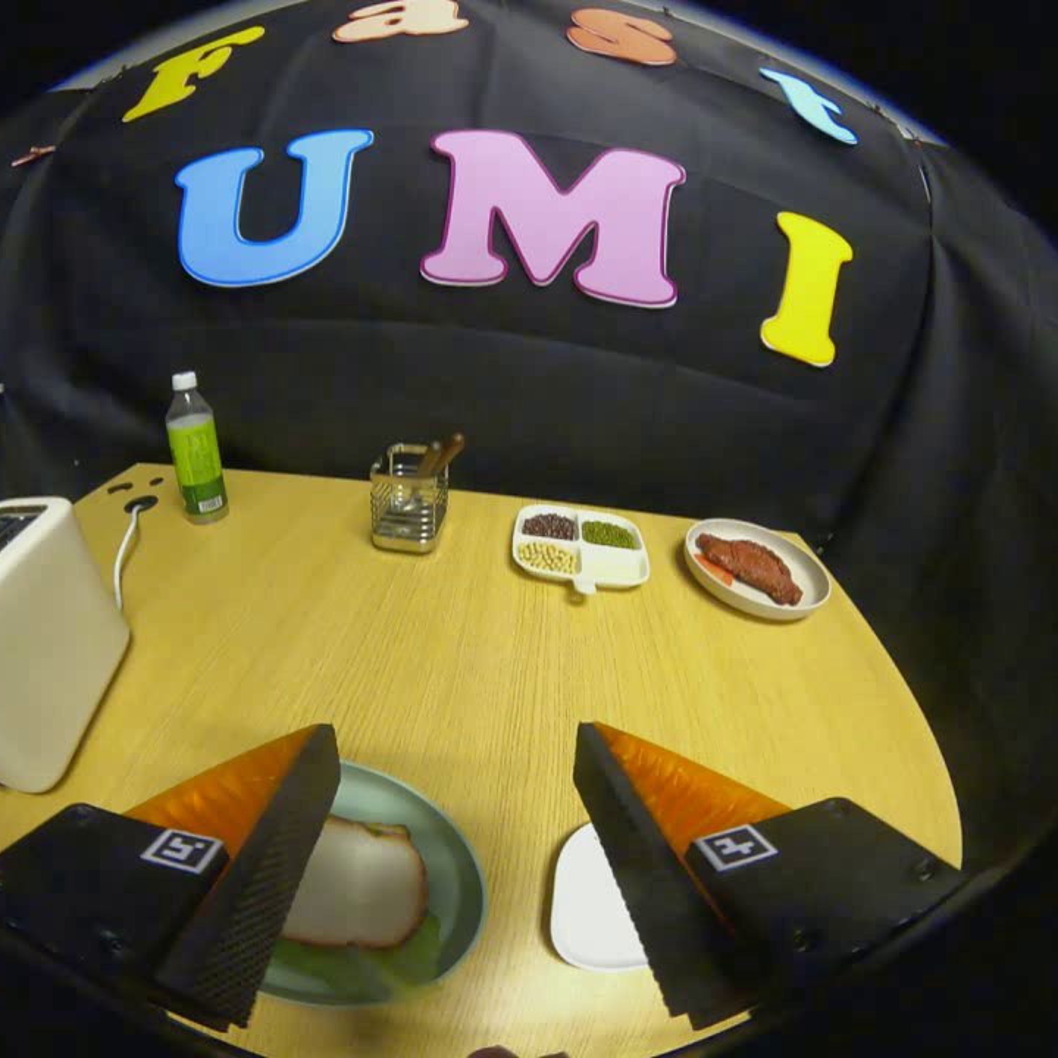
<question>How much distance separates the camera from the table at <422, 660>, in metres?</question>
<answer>around 0.388 metres</answer>
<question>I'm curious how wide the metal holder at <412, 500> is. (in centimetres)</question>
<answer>around 8.6 centimetres</answer>
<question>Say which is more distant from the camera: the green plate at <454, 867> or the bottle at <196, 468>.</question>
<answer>the bottle</answer>
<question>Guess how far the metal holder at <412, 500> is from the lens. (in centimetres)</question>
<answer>around 50.9 centimetres</answer>
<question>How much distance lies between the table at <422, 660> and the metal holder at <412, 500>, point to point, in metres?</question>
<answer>around 0.206 metres</answer>
